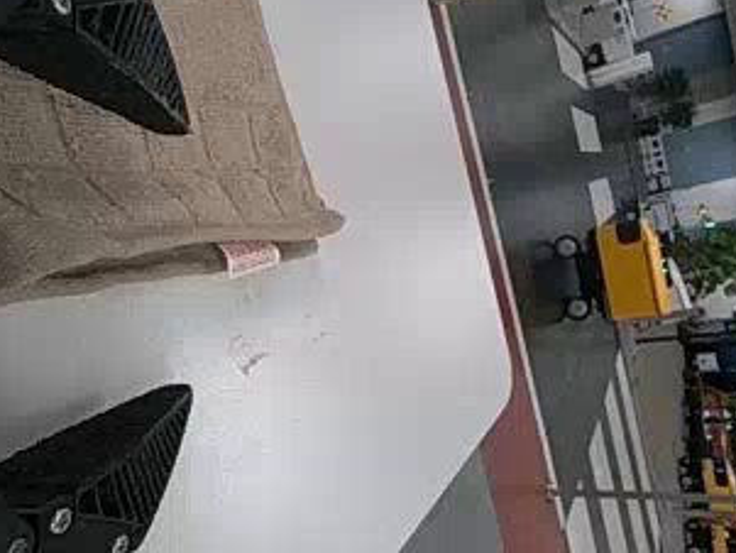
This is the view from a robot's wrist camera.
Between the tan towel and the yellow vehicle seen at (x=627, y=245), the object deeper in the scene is the yellow vehicle.
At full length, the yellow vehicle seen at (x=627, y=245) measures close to 0.73 metres.
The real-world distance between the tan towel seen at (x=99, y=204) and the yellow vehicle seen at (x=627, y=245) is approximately 4.10 metres.
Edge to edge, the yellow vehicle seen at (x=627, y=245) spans 0.40 metres.
